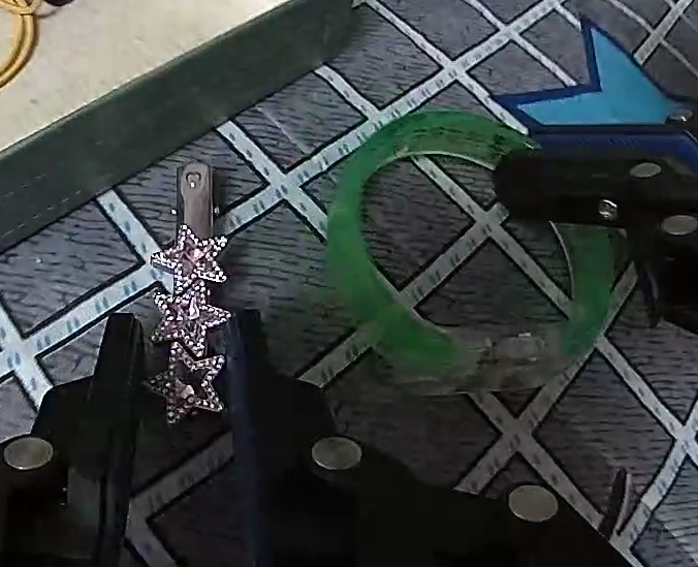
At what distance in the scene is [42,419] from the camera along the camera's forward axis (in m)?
0.084

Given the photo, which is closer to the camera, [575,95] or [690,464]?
[690,464]

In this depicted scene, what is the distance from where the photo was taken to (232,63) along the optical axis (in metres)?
0.145

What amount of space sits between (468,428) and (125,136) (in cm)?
10.3

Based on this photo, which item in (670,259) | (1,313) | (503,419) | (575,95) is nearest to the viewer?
(670,259)

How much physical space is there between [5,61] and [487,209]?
0.143 m

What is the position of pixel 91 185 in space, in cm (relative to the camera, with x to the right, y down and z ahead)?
(-6.0, -2.2, 13.9)

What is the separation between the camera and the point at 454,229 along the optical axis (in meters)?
0.170

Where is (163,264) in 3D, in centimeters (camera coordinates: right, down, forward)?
(-4.2, -0.4, 14.3)

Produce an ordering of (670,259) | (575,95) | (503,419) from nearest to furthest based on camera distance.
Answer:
1. (670,259)
2. (503,419)
3. (575,95)

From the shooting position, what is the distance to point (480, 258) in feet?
0.550

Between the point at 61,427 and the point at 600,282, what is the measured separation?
0.438ft

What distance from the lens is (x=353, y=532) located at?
7.2 centimetres

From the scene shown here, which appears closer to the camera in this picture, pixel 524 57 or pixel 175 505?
pixel 175 505

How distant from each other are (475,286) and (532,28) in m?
0.120

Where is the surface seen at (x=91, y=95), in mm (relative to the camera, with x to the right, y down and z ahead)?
(-69, -51, 157)

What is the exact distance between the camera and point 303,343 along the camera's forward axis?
5.68 inches

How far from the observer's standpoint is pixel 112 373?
0.095m

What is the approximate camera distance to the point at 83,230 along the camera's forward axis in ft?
0.465

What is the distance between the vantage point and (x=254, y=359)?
105 mm

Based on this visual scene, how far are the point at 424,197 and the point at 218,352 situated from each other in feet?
0.239

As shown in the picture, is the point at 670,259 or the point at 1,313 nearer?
the point at 670,259
